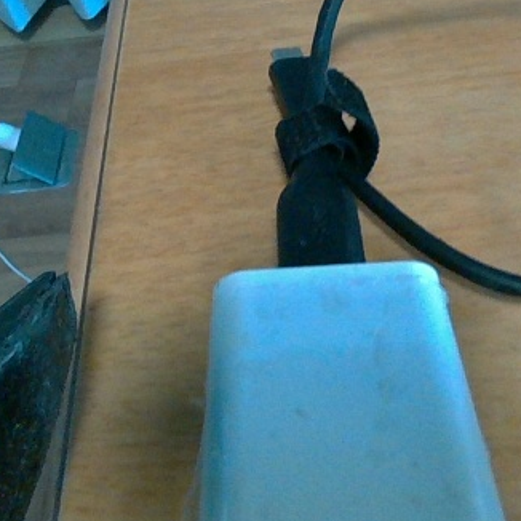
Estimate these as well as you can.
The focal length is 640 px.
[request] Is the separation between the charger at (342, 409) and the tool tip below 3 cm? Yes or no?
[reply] yes
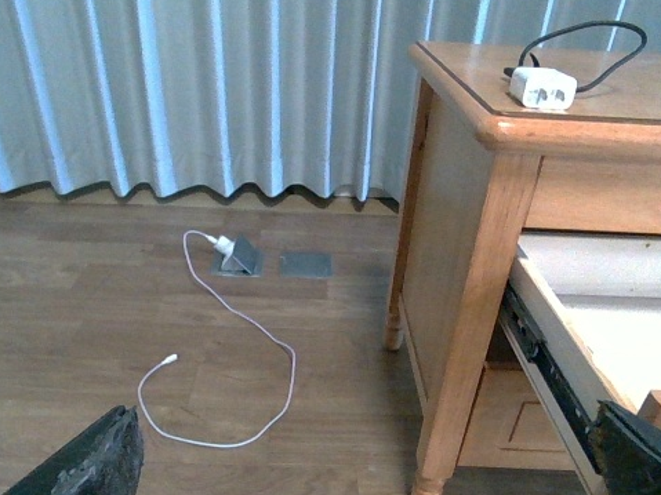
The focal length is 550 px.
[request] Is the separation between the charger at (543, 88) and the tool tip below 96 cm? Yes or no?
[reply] yes
